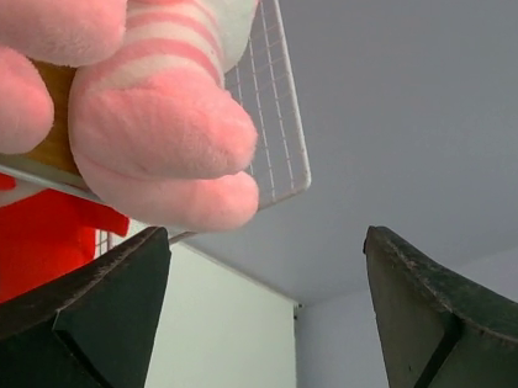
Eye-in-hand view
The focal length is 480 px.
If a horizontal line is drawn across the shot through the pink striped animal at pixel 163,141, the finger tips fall below it.
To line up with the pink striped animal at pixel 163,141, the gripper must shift left.
